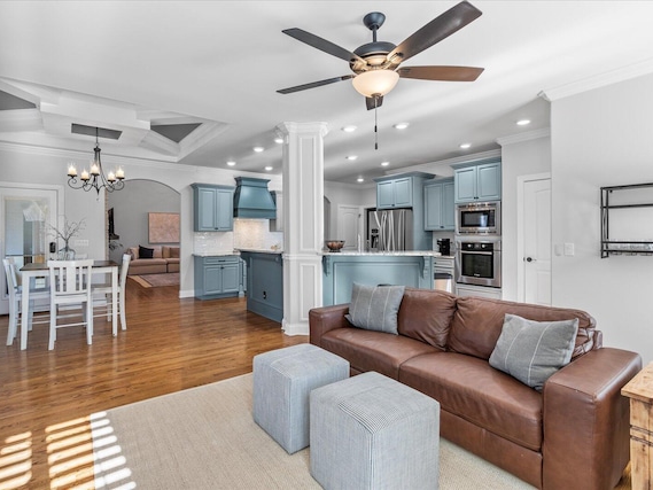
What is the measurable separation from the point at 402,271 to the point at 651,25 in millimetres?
2962

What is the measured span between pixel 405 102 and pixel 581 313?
2.63 m

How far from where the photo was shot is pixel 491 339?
2269 mm

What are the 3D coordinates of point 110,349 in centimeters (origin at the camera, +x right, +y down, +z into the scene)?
(-234, 113, 375)

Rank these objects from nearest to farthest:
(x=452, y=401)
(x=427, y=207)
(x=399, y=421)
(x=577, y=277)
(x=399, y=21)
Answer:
(x=399, y=421)
(x=452, y=401)
(x=399, y=21)
(x=577, y=277)
(x=427, y=207)

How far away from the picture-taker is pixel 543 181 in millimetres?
4812

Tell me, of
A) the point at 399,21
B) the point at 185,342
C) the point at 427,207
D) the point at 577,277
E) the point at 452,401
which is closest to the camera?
the point at 452,401

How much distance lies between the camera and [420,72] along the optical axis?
235 centimetres

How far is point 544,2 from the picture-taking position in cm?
219

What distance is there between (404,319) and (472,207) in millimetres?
3528

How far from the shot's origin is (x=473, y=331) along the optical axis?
2377mm

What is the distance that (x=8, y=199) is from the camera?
17.2 ft

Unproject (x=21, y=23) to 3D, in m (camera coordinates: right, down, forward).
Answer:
(-2.03, -1.47, 2.29)

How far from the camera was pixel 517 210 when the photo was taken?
506cm

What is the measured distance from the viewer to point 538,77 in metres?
3.22

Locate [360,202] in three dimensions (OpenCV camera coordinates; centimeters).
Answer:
(91, -114, 945)

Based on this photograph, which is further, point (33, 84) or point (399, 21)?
point (33, 84)

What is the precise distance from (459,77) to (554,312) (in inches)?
63.9

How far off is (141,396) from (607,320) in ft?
13.0

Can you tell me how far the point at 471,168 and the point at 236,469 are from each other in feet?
17.4

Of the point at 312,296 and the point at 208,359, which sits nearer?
the point at 208,359

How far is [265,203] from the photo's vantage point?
7532mm
